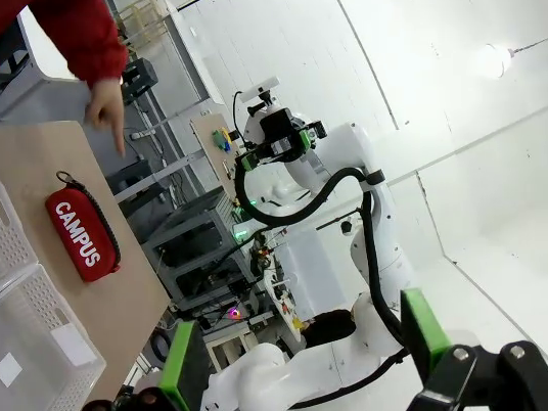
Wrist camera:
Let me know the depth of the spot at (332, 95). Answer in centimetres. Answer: 399.0 centimetres.
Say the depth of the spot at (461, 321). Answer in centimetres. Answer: 329.8 centimetres.
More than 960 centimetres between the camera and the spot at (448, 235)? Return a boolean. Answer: False
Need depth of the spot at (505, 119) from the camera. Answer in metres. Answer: 3.785 metres.
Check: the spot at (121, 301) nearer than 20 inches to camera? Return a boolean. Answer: False
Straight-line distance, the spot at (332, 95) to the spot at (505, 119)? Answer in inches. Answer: 84.6 inches.
